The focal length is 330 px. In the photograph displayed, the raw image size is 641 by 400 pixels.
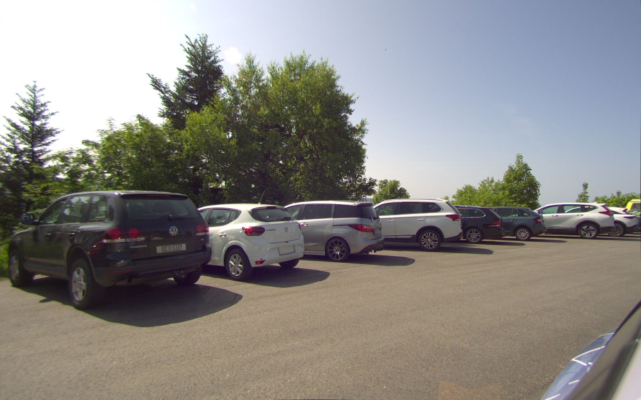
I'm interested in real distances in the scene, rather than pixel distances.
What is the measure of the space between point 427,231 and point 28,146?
17705 millimetres

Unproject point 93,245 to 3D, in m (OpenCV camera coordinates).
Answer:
(-3.12, 0.67, 4.65)

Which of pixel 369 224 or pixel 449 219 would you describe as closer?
pixel 369 224

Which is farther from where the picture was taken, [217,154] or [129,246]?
[217,154]

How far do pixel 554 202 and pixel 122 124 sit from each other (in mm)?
19259

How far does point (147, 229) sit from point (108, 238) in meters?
0.50

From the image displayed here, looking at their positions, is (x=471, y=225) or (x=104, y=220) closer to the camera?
(x=104, y=220)

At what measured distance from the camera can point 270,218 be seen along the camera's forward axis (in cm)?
711

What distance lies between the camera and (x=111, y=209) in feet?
15.7

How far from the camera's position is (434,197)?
11277 millimetres

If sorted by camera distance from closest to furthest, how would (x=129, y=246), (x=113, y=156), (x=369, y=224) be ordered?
(x=129, y=246) < (x=369, y=224) < (x=113, y=156)

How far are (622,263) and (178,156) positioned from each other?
1369 centimetres

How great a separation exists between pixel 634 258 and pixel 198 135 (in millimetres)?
14270

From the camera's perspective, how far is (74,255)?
511cm

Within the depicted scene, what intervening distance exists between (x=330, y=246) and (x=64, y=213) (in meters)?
5.64

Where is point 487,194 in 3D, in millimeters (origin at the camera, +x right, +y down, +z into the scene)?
(11618, -129, 22488)

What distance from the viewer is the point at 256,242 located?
638cm

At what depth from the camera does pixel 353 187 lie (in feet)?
69.5

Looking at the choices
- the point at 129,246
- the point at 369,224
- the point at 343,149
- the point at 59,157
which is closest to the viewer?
the point at 129,246

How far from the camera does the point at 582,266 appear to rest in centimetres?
777

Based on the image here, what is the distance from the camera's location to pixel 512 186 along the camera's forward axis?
22995mm

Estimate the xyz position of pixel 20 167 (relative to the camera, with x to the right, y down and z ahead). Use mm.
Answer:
(-13576, -1270, 15198)

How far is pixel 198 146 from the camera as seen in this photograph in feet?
41.0
